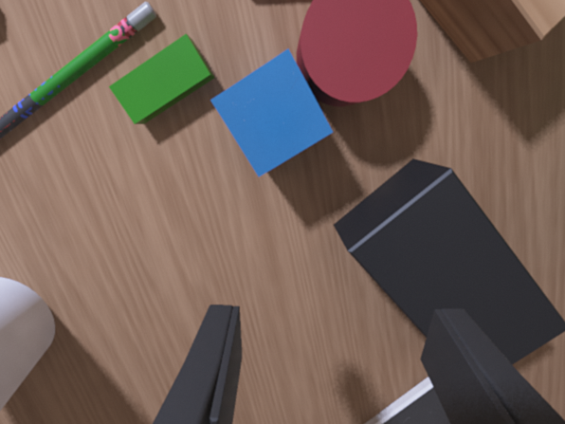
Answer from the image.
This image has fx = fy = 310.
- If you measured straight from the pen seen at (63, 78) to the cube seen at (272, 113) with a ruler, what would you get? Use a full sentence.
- The 3D distance between the pen seen at (63, 78) and the cube seen at (272, 113) comes to 0.112 m.
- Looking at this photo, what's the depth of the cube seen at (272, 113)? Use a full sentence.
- The cube seen at (272, 113) sits 0.133 m from the camera.
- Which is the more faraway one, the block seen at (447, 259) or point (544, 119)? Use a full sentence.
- Between the block seen at (447, 259) and point (544, 119), the object deeper in the scene is point (544, 119).
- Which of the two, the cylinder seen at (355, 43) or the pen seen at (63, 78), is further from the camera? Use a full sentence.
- Of the two, the cylinder seen at (355, 43) and the pen seen at (63, 78), the farther is the pen.
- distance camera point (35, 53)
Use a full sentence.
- Along the camera's viewing axis, point (35, 53) is 0.160 m out.
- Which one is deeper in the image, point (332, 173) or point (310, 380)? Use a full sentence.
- Checking point (310, 380) against point (332, 173), the farther from the camera turns out to be point (310, 380).
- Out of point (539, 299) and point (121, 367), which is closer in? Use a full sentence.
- In the comparison between point (539, 299) and point (121, 367), the closer to the camera is point (539, 299).
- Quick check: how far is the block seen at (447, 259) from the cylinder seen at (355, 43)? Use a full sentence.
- The distance of the block seen at (447, 259) from the cylinder seen at (355, 43) is about 0.106 m.
